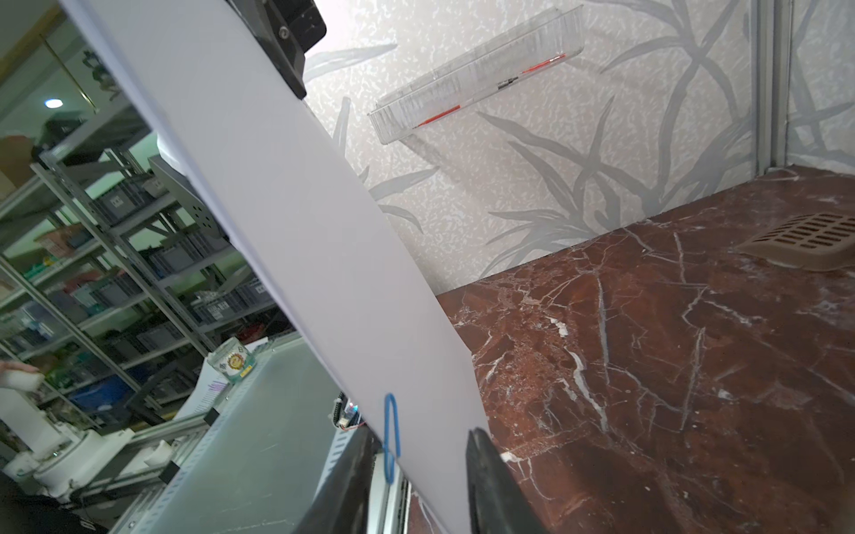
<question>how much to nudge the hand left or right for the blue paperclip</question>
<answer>left 1.0 cm</answer>
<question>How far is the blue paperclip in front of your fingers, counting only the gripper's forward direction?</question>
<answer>1.1 cm</answer>
